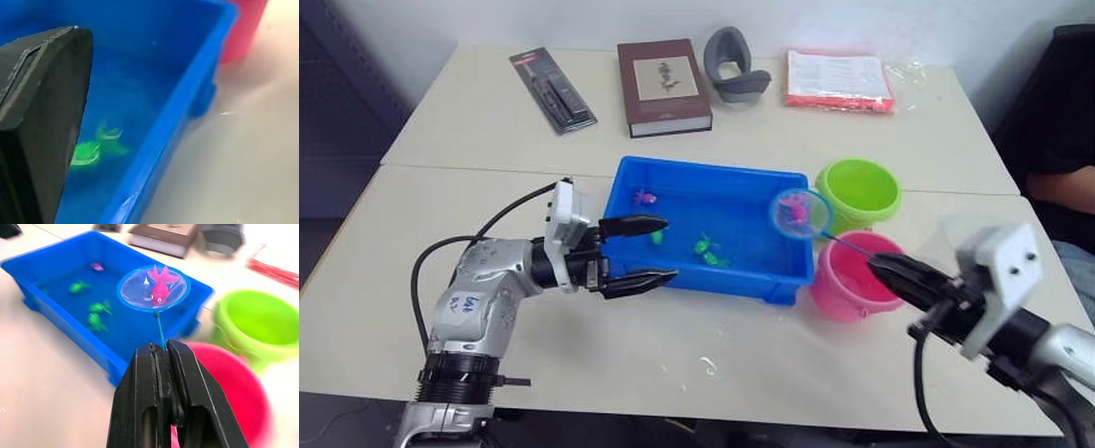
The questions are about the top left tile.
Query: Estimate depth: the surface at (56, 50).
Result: 7.5 cm
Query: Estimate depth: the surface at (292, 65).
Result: 36.4 cm
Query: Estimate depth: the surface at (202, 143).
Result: 28.1 cm
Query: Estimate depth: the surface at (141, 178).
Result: 16.5 cm
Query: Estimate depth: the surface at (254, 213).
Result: 24.3 cm
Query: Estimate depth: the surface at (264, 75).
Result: 35.0 cm
